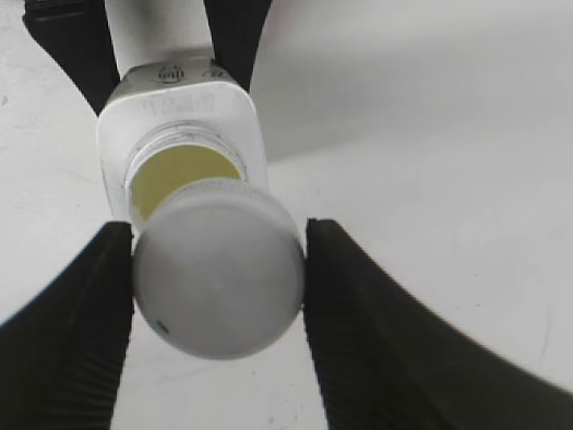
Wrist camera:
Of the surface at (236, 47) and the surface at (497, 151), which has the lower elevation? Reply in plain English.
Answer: The one that's lower is the surface at (497, 151).
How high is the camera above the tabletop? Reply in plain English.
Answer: The camera is 27.0 cm above the tabletop.
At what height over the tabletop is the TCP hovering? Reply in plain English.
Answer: The tool tip's height over the tabletop is 15.7 cm.
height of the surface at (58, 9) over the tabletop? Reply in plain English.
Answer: The surface at (58, 9) is 8.0 cm above the tabletop.
